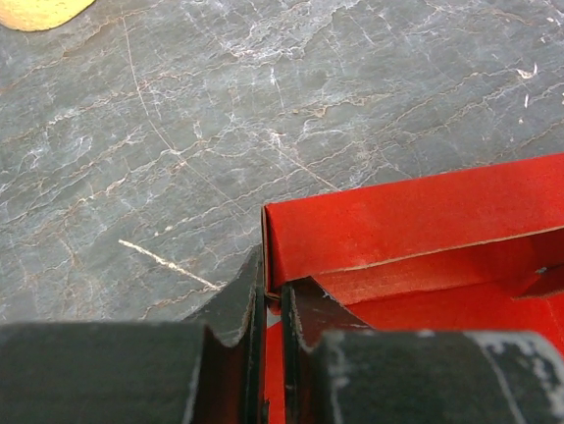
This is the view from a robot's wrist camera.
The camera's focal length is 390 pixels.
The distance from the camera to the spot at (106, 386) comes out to 3.1cm.
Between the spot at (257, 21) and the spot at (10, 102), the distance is 16.8cm.
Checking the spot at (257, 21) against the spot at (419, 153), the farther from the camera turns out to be the spot at (257, 21).
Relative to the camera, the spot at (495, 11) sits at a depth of 22.7cm.
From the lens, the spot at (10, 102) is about 24.5cm away.
